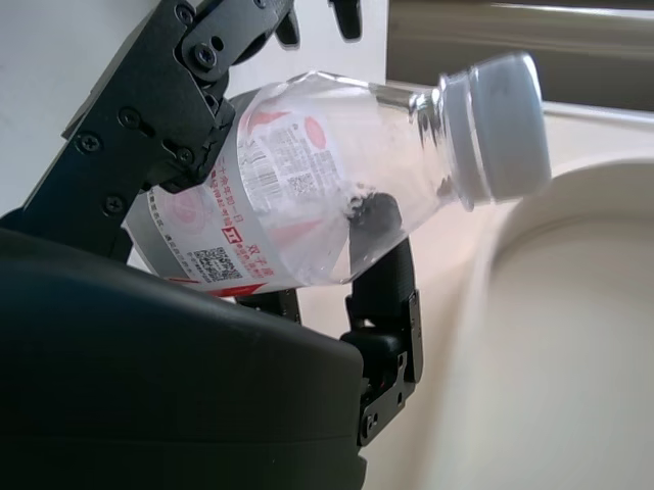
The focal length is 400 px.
From this vantage point, how far off is the spot at (27, 22)? Use centimeters. Number only.

19.3

In three-dimensional space, how far apart are the spot at (27, 22) and the spot at (91, 49)? Use centimeters. Number only.

3.9

distance from camera to the spot at (91, 49)? Use centimeters. Number only.

23.0

